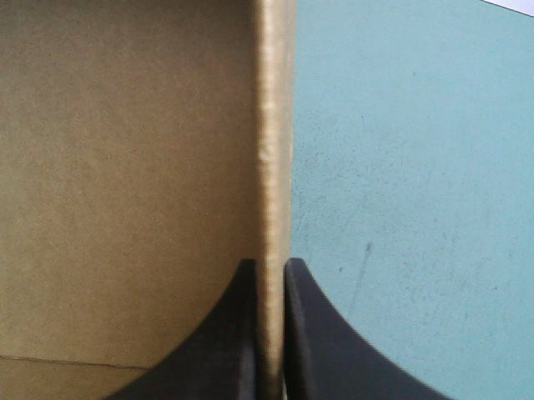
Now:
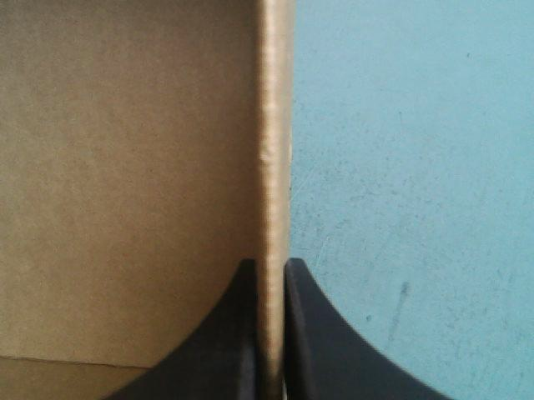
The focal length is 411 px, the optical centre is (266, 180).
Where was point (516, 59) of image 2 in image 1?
[452, 76]
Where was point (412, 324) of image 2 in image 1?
[376, 274]
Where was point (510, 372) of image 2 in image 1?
[457, 313]
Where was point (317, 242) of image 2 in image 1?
[300, 213]
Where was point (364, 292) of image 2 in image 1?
[337, 250]
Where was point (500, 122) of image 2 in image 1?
[440, 122]
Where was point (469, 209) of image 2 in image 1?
[418, 188]
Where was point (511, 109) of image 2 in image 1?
[449, 113]
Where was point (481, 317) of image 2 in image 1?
[430, 269]
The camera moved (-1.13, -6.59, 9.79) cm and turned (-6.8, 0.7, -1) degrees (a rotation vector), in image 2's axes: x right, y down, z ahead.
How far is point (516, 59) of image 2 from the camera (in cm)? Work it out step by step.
In image 1: (452, 76)
Lens distortion: small
Corrected for the turn = (452, 76) rotated by (6.8, -0.7, 1) degrees = (455, 26)
Shift in x = 455 − 516 = -61 px
Pixels from centre = 455 − 266 = 189 px
Depth = (focal length × move right − pixels from centre × move ahead) ÷ shift = (411 × (-1.13) − 189 × 9.79) ÷ (-61) = (-464.43 − 1850.31) ÷ (-61) = -2314.74 ÷ (-61) = 37.9 cm
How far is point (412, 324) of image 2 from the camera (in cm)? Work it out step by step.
In image 1: (376, 274)
Lens distortion: small
Corrected for the turn = (376, 274) rotated by (6.8, -0.7, 1) degrees = (367, 225)
Shift in y = 225 − 324 = -99 px
Pixels from centre = 225 − 180 = 45 px
Depth = (focal length × move down − pixels from centre × move ahead) ÷ shift = (411 × (-6.59) − 45 × 9.79) ÷ (-99) = (-2708.49 − 440.55) ÷ (-99) = -3149.04 ÷ (-99) = 31.8 cm
